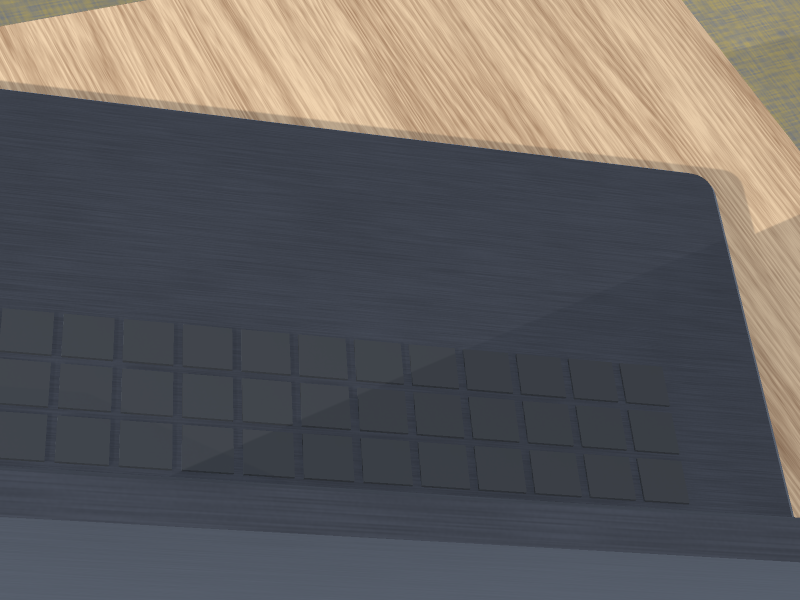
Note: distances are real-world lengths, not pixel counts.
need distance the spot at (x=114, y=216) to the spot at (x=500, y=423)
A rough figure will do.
Around 15cm.
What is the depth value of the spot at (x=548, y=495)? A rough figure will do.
Around 51cm.
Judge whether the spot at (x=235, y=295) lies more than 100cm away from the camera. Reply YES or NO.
NO.
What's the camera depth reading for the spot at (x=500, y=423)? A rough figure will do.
Around 52cm.
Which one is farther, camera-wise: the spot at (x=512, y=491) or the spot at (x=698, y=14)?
The spot at (x=698, y=14).
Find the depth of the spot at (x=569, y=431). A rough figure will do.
Around 53cm.
